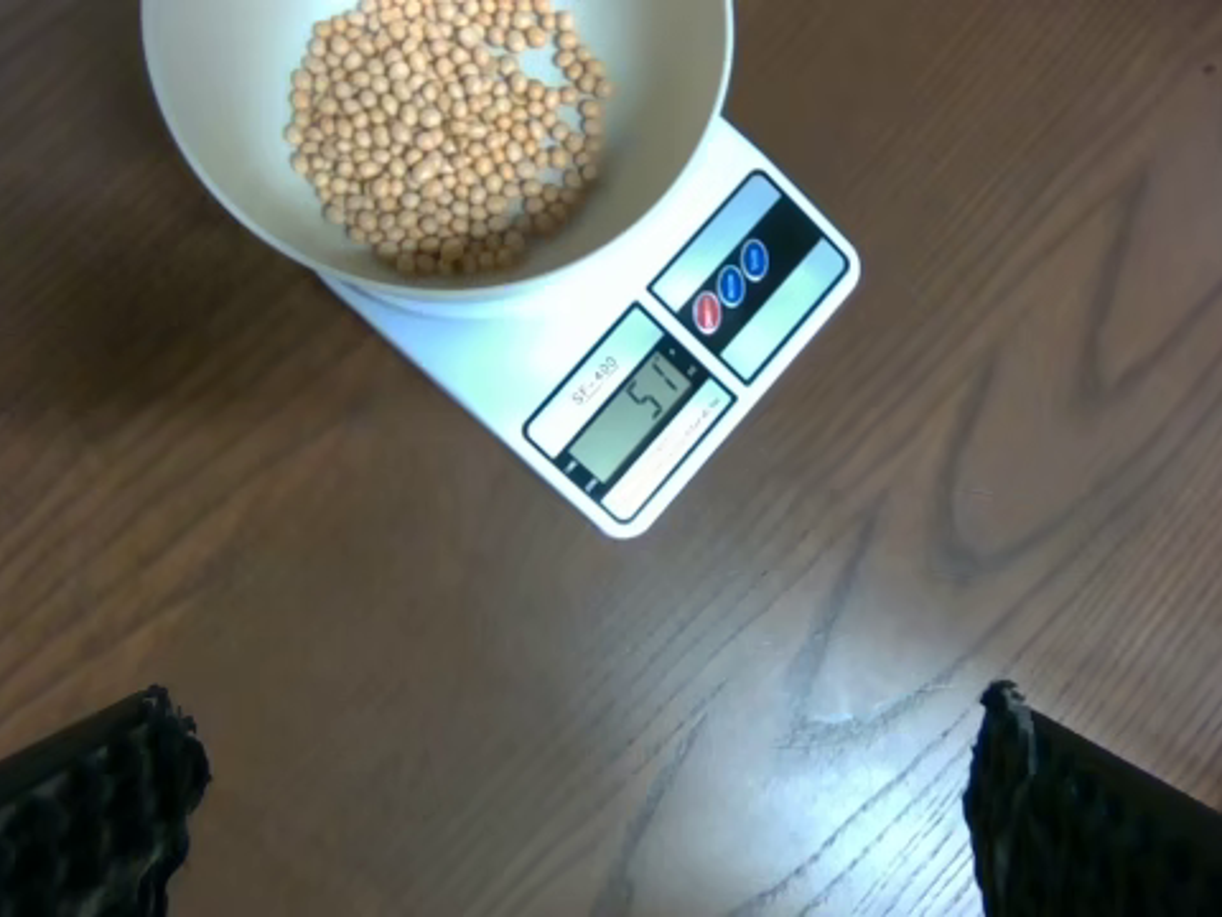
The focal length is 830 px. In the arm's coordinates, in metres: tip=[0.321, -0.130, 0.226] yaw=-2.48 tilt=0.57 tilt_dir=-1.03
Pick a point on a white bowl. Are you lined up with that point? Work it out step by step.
White bowl: at (225, 47)
Where the gripper would land: (540, 610)
Error right in the image: about -0.102 m
Error up in the image: about 0.177 m
Image right, in the arm's axes = (cos(yaw), sin(yaw)) = (cos(-2.48), sin(-2.48)) = (-0.789, -0.614)
Image up, in the arm's axes = (-sin(yaw), cos(yaw)) = (0.614, -0.789)
Move = error right * image right + error up * image up = -0.102 * (-0.789, -0.614) + 0.177 * (0.614, -0.789) = (0.189, -0.077) m
New position = tip + move = (0.321, -0.130) + (0.189, -0.077) = (0.510, -0.207) m
Distance to move = sqrt(0.189^2 + (-0.077)^2) = 0.204 m
Lined up (within 0.02 m)? 0.204 >= 0.02, so no
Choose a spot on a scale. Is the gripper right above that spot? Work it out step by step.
Scale: at (617, 378)
Where the gripper would land: (540, 610)
Error right in the image: about 0.027 m
Error up in the image: about 0.089 m
Image right, in the arm's axes = (cos(yaw), sin(yaw)) = (cos(-2.48), sin(-2.48)) = (-0.789, -0.614)
Image up, in the arm's axes = (-sin(yaw), cos(yaw)) = (0.614, -0.789)
Move = error right * image right + error up * image up = 0.027 * (-0.789, -0.614) + 0.089 * (0.614, -0.789) = (0.033, -0.087) m
New position = tip + move = (0.321, -0.130) + (0.033, -0.087) = (0.354, -0.217) m
Distance to move = sqrt(0.033^2 + (-0.087)^2) = 0.093 m
Lined up (within 0.02 m)? 0.093 >= 0.02, so no
